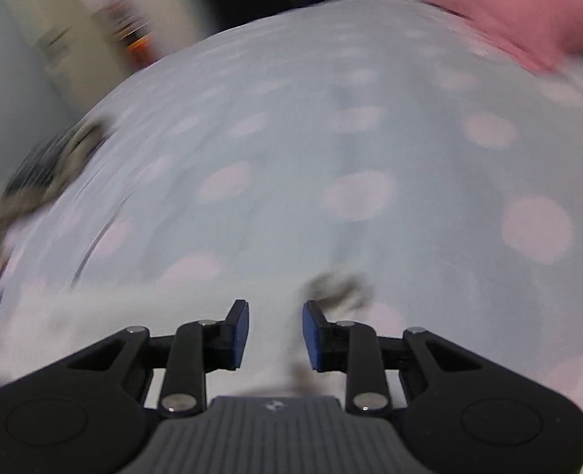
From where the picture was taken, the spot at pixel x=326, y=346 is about 100 mm away.
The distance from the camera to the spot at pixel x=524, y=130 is 309 mm.
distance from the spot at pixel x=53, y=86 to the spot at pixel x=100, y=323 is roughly 2207 mm
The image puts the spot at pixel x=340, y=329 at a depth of 105 mm.
